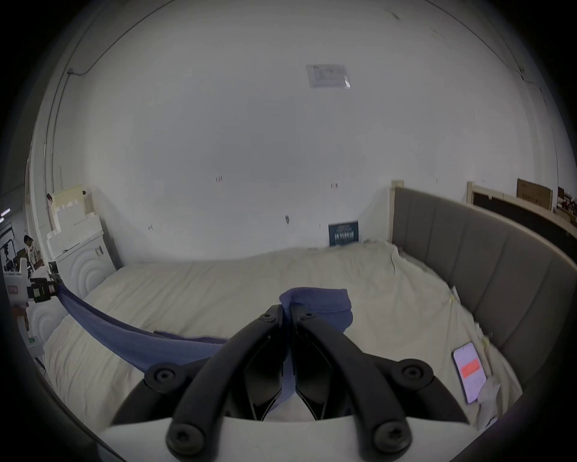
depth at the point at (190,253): 102 cm
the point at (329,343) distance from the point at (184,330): 60 cm
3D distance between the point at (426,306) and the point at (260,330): 56 cm
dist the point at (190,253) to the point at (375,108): 144 cm
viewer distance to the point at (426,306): 38 cm
